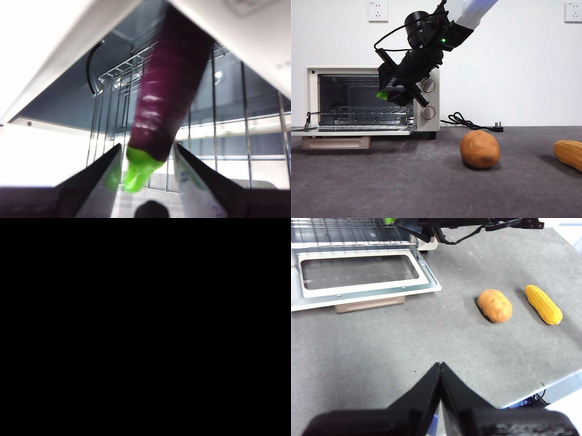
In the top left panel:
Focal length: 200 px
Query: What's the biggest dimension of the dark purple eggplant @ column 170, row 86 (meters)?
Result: 0.103 m, roughly.
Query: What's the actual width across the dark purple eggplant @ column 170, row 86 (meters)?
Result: That'd be about 0.031 m.
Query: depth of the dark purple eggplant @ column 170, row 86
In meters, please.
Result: Depth: 0.114 m.
